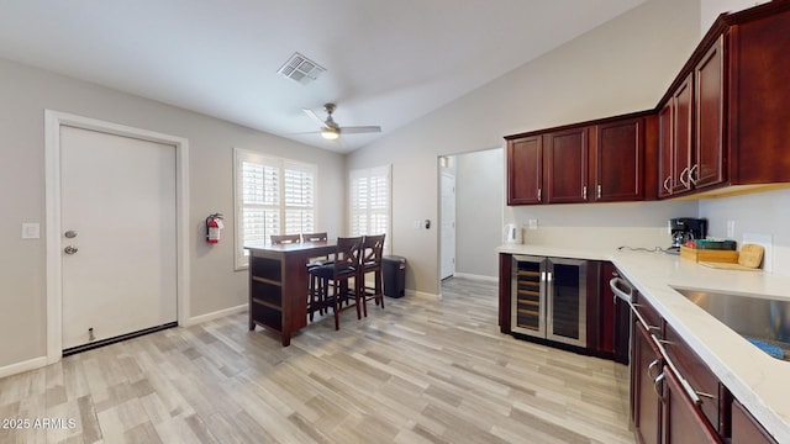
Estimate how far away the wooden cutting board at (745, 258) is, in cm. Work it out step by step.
Endpoints: (702, 263), (763, 263)
Actual size ≈ 36.0 cm
Size in the image = 763 - 702 = 61 px
Focal length ≈ 270 px
Depth = focal length * actual size / size in the image = 270 * 36.0 / 61 = 159.3 cm
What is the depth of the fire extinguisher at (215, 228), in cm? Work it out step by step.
Endpoints: (215, 213), (214, 244)
Actual size ≈ 37.4 cm
Size in the image = sqrt((215 - 214)^2 + (244 - 213)^2) = 31 px
Depth = focal length * actual size / size in the image = 270 * 37.4 / 31 = 325.7 cm
